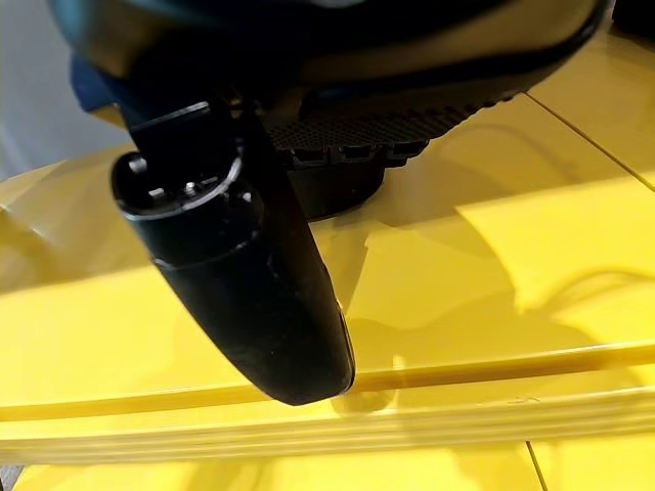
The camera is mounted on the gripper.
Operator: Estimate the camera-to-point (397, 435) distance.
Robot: 12.6 cm
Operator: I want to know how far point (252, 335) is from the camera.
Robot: 6.1 cm
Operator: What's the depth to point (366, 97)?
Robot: 5.5 cm
